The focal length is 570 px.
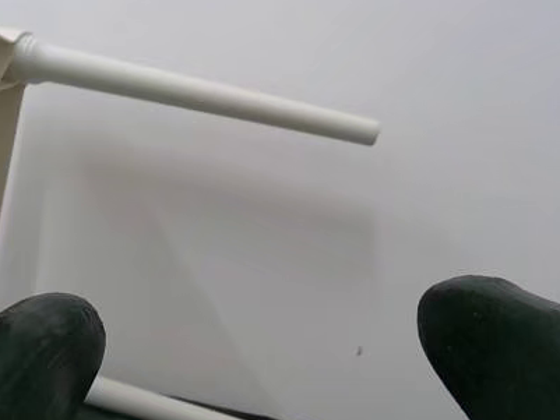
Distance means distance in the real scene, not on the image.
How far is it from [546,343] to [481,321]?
0.53 inches

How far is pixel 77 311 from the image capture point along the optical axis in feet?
0.28

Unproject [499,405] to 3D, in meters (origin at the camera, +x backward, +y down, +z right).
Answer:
(-0.082, 0.028, 0.031)

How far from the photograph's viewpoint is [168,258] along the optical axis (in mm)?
665

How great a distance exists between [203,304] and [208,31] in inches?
12.31

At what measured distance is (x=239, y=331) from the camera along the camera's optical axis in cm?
66.0

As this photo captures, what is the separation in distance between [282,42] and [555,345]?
1.946 ft

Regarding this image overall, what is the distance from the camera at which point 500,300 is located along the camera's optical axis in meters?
0.09

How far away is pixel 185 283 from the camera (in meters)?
0.67

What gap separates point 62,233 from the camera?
2.197ft

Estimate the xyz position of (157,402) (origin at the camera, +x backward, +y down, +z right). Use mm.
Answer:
(-567, 202, -129)

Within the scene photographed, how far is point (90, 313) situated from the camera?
0.09m

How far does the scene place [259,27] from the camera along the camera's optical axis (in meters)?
0.63

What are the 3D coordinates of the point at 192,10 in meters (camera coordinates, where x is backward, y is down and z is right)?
(-0.633, -0.220, -0.100)

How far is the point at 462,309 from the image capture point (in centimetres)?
9.3

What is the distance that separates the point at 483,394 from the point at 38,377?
0.06 m
